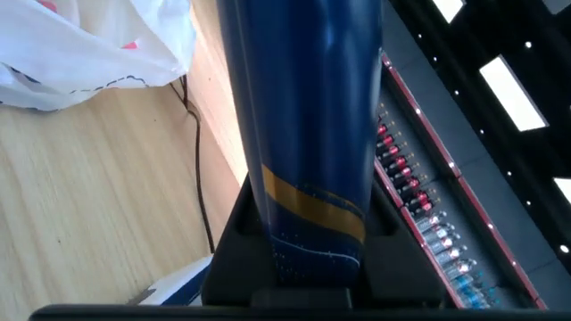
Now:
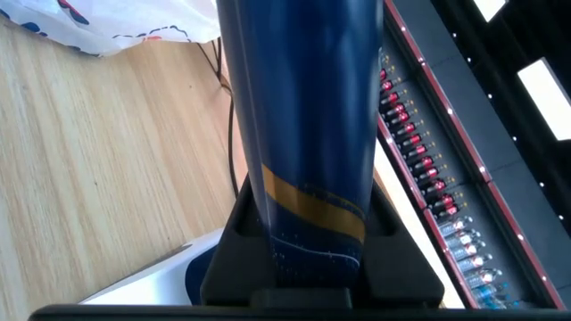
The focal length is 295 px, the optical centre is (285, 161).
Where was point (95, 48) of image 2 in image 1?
[53, 105]
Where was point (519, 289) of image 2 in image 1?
[493, 276]
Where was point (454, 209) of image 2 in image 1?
[429, 205]
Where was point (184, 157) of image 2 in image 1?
[150, 195]
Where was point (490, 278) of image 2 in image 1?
[466, 268]
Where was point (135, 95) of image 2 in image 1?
[96, 143]
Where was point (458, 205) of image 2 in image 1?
[432, 201]
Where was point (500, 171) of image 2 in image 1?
[469, 166]
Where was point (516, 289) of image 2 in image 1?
[490, 276]
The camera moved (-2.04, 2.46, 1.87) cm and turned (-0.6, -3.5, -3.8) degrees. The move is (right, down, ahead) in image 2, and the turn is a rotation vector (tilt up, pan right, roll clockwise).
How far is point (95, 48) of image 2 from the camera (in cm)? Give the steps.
Match in image 1: (53, 105)
Lens distortion: small
With the camera's turn undone = (53, 105) rotated by (0.6, 3.5, 3.8) degrees = (84, 90)
Shift in y = 90 - 48 = 42 px
Pixels from centre = 90 - 161 = -71 px
Depth = (focal length * move down - pixels from centre * move ahead) / shift = (295 * 2.46 - (-71) * 1.87) / 42 = (725.7 - (-132.77)) / 42 = 858.47 / 42 = 20.4 cm
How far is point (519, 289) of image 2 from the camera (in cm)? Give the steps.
Match in image 1: (493, 276)
Lens distortion: small
With the camera's turn undone = (493, 276) rotated by (0.6, 3.5, 3.8) degrees = (512, 292)
Shift in x = 512 - 519 = -7 px, too small to triangulate
Estimated depth: about 154.0 cm
